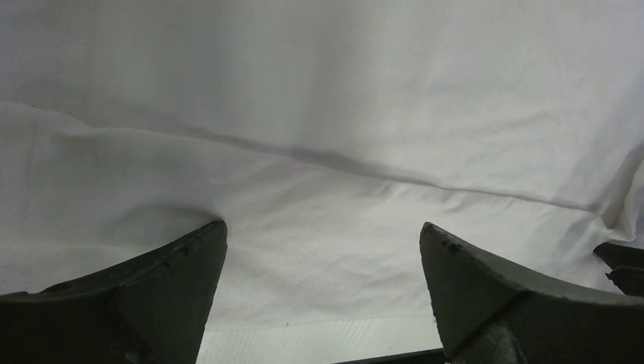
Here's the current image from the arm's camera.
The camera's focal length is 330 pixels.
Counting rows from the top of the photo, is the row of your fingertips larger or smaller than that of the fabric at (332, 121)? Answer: The row number is larger for the fingertips.
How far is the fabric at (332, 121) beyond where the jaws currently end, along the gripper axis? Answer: 1.3 in along the approach axis.
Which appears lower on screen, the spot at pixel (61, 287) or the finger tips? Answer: The spot at pixel (61, 287) is lower in the shot.
